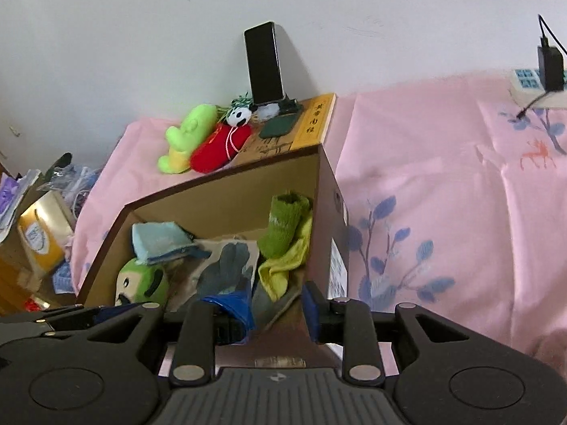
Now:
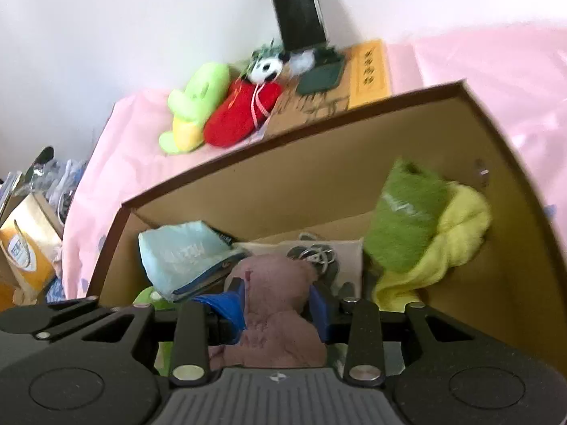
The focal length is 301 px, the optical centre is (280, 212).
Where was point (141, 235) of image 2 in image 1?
[134, 225]
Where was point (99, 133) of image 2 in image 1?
[112, 148]
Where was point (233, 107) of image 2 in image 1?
[213, 143]
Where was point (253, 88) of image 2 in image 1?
[229, 130]
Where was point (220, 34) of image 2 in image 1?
[211, 81]
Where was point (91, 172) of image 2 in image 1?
[103, 180]
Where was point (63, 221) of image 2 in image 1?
[76, 216]
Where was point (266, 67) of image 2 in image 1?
[238, 114]
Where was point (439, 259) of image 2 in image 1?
[298, 253]
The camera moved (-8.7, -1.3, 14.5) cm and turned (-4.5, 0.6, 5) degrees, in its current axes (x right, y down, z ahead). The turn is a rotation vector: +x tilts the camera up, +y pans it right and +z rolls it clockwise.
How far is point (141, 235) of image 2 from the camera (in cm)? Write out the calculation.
Match in image 1: (134, 225)
Lens distortion: too large to triangulate
Estimated depth ≈ 23.9 cm
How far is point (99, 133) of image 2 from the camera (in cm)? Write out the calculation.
Match in image 1: (112, 148)
Lens distortion: too large to triangulate
Estimated depth ≈ 79.3 cm
